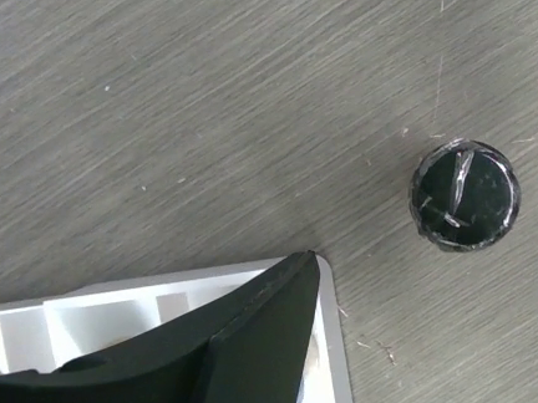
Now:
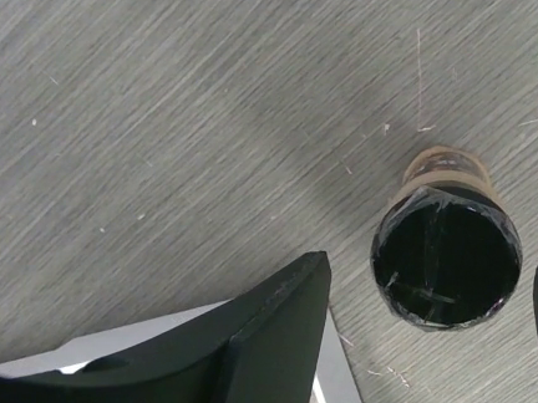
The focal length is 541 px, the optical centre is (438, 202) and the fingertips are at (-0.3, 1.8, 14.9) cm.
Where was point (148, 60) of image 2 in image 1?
[218, 51]
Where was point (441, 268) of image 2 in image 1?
[462, 198]
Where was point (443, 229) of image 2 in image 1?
[468, 170]
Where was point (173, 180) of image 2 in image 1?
[217, 152]
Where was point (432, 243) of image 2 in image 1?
[458, 178]
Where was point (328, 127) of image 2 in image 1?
[357, 124]
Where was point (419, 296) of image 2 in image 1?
[443, 219]
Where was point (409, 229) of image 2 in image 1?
[443, 165]
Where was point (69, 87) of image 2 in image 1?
[144, 64]
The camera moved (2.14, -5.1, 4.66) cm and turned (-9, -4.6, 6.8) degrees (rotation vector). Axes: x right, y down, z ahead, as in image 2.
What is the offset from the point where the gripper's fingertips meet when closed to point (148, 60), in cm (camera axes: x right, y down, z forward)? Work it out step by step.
Same point in image 1: (218, 51)
Lens distortion: small
Corrected for the turn = (218, 51) rotated by (9, 4.6, -6.8) degrees = (235, -13)
Parallax in x = 235 - 148 = 87 px
Pixels from centre = 235 - 438 = -203 px
Depth = (focal length * move right - pixels from centre * move ahead) / parallax = (541 * 2.14 - (-203) * 4.66) / 87 = (1157.74 - (-945.98)) / 87 = 2103.72 / 87 = 24.2 cm
Right of the camera = (x - centre x) * depth / focal length = (148 - 438) * 24.2 / 541 = -13.0 cm
Down from the camera = (y - centre y) * depth / focal length = (60 - 202) * 24.2 / 541 = -6.4 cm
Offset = (right, down, depth) - fingertips = (-13.0, -6.4, 24.2) - (-0.3, 1.8, 14.9) = (-12.7, -8.2, 9.3) cm
Between the fingers? no
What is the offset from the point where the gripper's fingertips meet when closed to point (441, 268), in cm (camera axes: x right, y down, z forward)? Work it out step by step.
Same point in image 1: (462, 198)
Lens distortion: small
Corrected for the turn = (462, 198) rotated by (9, 4.6, -6.8) degrees = (501, 107)
Parallax in y = 107 - 268 = -161 px
Pixels from centre = 107 - 202 = -95 px
Depth = (focal length * move down - pixels from centre * move ahead) / parallax = (541 * (-5.1) - (-95) * 4.66) / (-161) = (-2759.1 - (-442.7)) / (-161) = -2316.4 / (-161) = 14.4 cm
Right of the camera = (x - centre x) * depth / focal length = (441 - 438) * 14.4 / 541 = 0.1 cm
Down from the camera = (y - centre y) * depth / focal length = (268 - 202) * 14.4 / 541 = 1.8 cm
Offset = (right, down, depth) - fingertips = (0.1, 1.8, 14.4) - (-0.3, 1.8, 14.9) = (0.4, 0.0, -0.5) cm
Between the fingers? yes
